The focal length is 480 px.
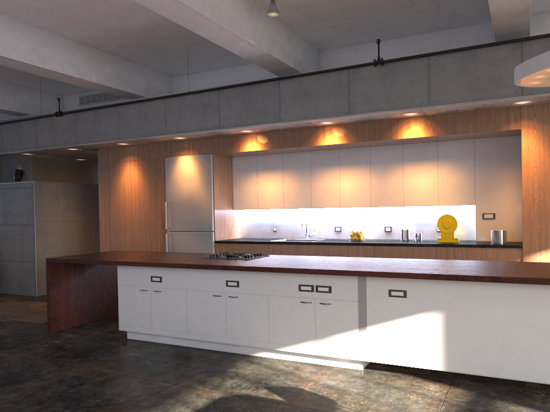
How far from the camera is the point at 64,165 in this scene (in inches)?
378

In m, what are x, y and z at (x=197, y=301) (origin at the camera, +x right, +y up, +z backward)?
(-1.07, -0.94, -5.21)

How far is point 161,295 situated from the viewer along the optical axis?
543 centimetres

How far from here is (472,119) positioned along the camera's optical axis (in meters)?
5.93

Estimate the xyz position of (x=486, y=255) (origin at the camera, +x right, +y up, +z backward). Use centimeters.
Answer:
(237, -48, -589)

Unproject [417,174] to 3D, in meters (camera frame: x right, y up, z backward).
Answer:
(1.74, 0.60, -6.77)

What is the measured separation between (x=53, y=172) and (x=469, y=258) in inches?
309

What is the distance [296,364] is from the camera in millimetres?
4669

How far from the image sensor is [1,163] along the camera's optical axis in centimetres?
934

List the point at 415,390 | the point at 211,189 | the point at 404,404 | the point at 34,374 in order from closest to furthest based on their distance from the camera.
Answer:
the point at 404,404 < the point at 415,390 < the point at 34,374 < the point at 211,189

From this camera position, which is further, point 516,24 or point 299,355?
point 516,24

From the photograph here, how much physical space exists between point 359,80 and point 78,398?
15.3 feet

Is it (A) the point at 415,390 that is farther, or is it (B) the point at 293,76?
(B) the point at 293,76

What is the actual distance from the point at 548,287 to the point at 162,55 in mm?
6285

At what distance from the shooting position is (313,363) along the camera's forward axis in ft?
15.3

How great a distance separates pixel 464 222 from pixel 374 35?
9.65ft

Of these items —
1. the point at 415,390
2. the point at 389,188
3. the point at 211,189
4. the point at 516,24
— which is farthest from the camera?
the point at 211,189

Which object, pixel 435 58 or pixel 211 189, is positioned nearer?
pixel 435 58

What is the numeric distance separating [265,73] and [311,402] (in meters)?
5.62

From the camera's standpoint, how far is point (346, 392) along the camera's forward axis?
155 inches

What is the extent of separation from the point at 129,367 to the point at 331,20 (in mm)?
4779

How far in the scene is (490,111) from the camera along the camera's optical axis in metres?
5.84

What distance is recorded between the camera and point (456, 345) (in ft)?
13.3
